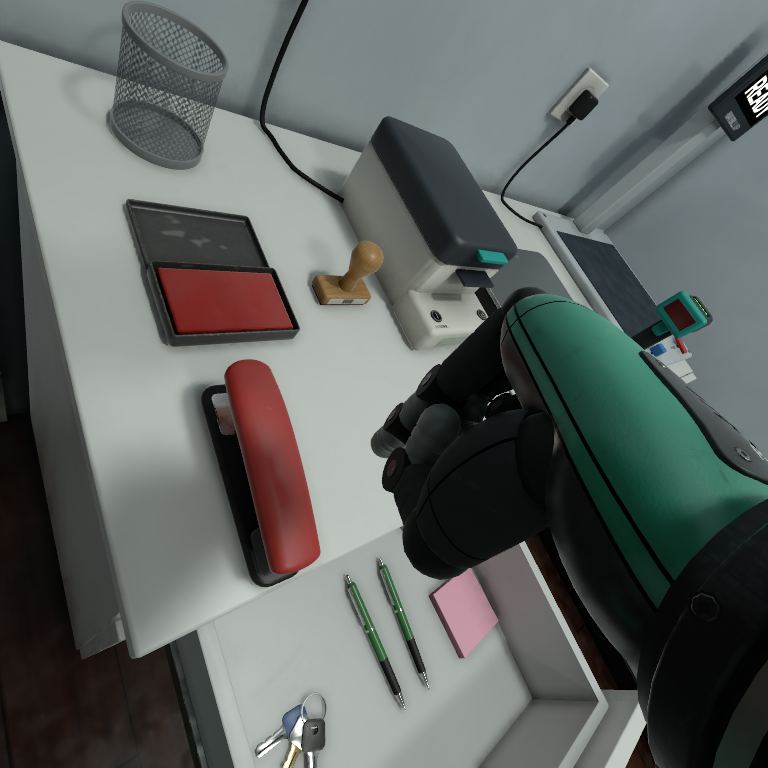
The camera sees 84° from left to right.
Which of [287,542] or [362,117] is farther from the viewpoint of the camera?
[362,117]

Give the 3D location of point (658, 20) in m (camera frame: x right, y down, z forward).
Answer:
(0.444, -0.588, 0.687)

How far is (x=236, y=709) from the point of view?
0.29 meters

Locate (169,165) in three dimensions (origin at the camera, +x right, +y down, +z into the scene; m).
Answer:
(-0.207, -0.211, 0.410)

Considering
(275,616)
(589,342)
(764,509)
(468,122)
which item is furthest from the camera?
(468,122)

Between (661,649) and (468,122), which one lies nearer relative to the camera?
(661,649)

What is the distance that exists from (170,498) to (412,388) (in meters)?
0.26

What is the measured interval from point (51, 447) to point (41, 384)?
0.09 metres

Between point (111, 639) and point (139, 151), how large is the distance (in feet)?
1.50

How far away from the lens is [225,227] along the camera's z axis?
1.356ft

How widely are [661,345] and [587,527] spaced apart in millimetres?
991

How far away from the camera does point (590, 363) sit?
96 millimetres

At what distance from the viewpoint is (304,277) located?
446 mm

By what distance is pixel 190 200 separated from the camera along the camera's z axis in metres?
0.41

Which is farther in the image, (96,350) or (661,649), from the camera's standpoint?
(96,350)

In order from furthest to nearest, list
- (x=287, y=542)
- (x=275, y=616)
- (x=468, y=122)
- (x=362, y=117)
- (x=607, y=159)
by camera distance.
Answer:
1. (x=607, y=159)
2. (x=468, y=122)
3. (x=362, y=117)
4. (x=275, y=616)
5. (x=287, y=542)

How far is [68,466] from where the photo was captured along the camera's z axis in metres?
0.47

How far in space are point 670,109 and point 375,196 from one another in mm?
851

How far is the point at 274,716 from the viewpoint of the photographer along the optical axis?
37.2 cm

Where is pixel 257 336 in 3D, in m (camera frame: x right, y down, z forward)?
(-0.108, -0.041, 0.362)

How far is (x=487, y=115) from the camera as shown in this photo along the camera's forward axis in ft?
2.35

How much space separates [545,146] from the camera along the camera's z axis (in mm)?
817

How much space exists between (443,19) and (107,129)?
428 millimetres
